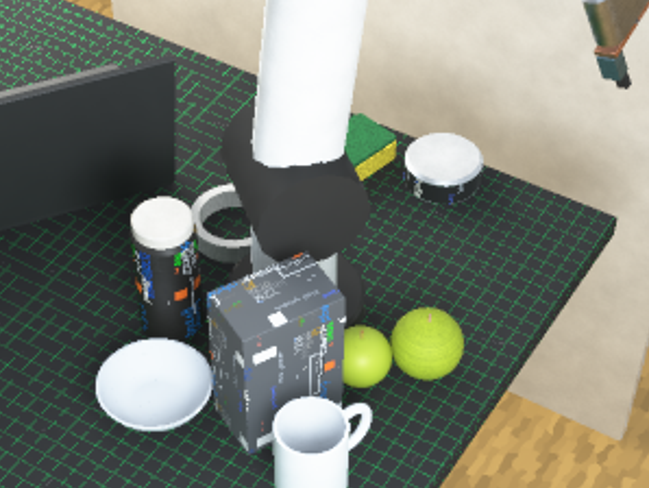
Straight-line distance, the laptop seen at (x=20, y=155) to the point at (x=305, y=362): 0.39 m.
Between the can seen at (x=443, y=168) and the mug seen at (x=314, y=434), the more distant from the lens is the can.
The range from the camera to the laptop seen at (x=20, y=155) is 1.51 m.
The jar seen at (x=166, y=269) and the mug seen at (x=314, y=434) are 0.21 m apart.
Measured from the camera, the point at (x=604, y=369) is 2.16 m away.
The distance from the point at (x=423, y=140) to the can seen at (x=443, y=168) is 0.05 m.
